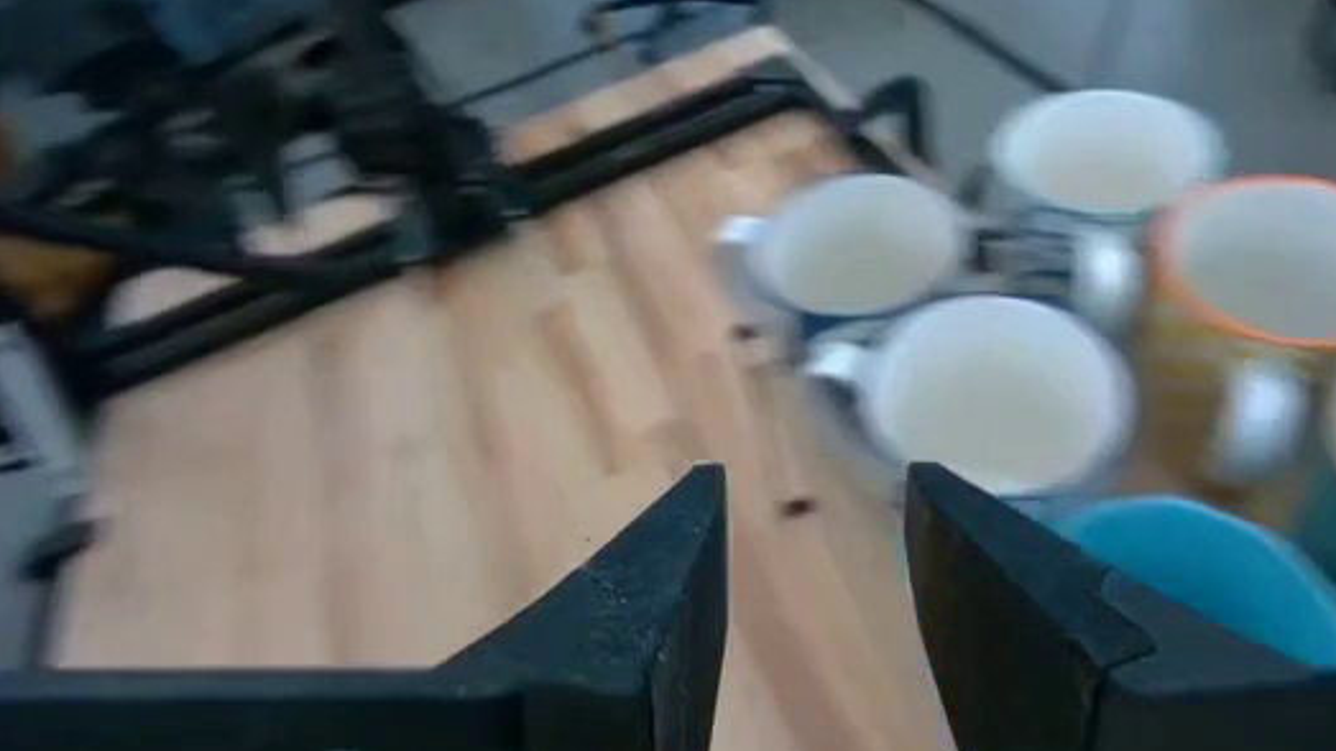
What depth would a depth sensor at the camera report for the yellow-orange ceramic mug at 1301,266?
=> 0.280 meters
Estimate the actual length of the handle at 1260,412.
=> 0.044 meters
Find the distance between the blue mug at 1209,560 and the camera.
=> 0.236 meters
